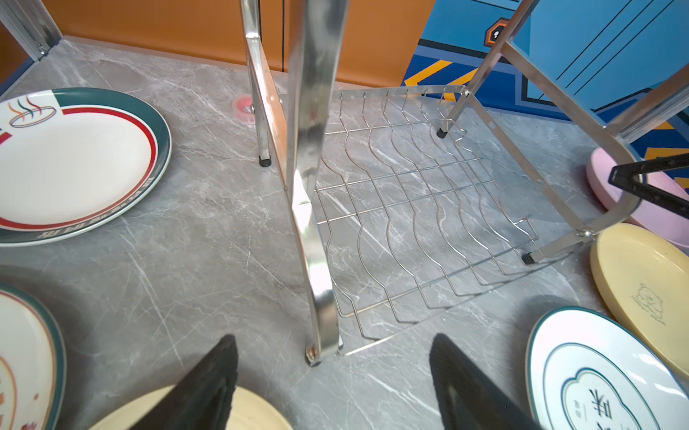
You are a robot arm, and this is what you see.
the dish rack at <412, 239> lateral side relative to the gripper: right
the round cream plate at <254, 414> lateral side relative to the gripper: left
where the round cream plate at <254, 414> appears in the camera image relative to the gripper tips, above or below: below
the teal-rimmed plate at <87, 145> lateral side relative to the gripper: left
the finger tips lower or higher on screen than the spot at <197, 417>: higher
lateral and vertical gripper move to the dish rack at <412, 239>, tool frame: right by 10.2 cm / down by 8.3 cm
